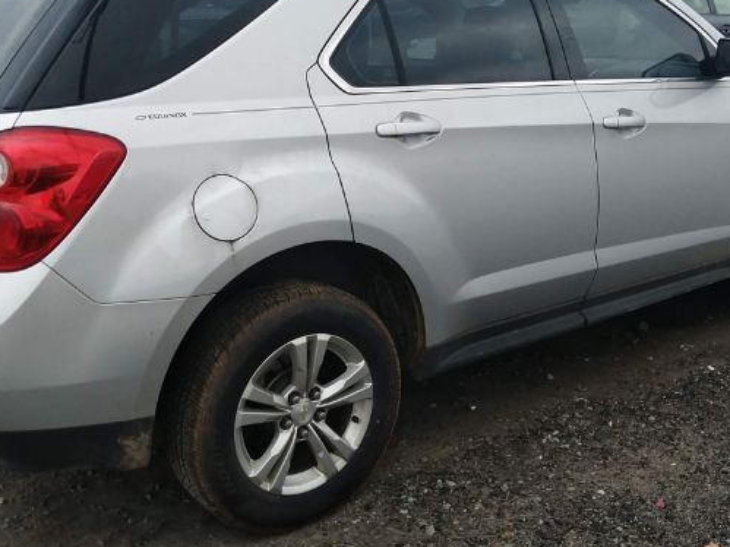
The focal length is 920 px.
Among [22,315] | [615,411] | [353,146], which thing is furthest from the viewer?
[615,411]

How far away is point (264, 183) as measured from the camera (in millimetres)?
2565

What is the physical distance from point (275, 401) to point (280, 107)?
0.85 metres

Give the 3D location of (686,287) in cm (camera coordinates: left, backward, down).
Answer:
(-138, -392, 6)

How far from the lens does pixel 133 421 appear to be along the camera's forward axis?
2.51 m

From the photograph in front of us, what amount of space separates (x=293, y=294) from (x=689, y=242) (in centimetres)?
192

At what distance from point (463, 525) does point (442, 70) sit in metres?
1.48

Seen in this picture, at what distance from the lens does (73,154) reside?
2332 millimetres

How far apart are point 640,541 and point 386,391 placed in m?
0.88

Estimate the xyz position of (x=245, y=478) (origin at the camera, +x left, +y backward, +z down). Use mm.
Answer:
(347, -2674, 594)

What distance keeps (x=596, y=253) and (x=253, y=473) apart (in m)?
1.56

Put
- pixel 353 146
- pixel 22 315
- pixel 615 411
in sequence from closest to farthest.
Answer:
pixel 22 315, pixel 353 146, pixel 615 411

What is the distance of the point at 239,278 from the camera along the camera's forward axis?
104 inches

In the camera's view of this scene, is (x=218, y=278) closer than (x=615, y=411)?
Yes

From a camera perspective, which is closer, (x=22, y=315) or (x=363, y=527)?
(x=22, y=315)

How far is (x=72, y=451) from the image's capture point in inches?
97.7

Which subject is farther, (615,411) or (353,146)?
(615,411)

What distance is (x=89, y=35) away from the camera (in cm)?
246

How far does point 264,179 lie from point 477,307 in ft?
3.17

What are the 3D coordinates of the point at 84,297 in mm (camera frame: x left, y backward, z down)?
(715, -2350, 61)

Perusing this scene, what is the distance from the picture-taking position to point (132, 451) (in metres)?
2.55

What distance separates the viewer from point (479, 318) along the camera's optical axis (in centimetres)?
319

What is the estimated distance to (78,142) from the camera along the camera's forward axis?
234 cm
